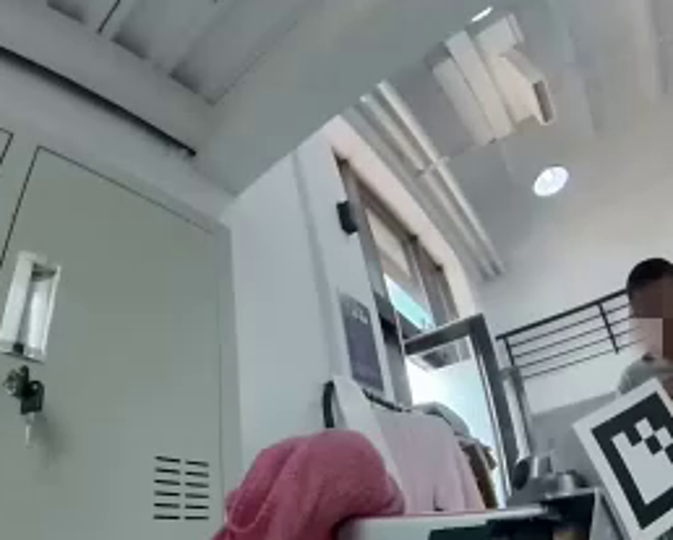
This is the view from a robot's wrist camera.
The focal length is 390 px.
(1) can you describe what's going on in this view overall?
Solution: it's a tilted, low-angle view of a room with a pale metal locker on the left, an open window or glass door in the middle and lights on the ceiling. some fabric and clothes are piled up near the bottom. on the right, a partly visible person is behind a board with a black and white square marker pattern, with a dark metal railing behind them.
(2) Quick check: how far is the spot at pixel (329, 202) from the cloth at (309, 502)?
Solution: 7.7 feet
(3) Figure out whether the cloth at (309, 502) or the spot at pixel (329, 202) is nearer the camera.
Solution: the cloth at (309, 502)
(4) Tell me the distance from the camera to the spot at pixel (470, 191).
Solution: 17.9 feet
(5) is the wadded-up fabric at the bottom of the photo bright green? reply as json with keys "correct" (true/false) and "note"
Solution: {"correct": false, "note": "the wadded-up fabric at the bottom is pink, not bright green"}
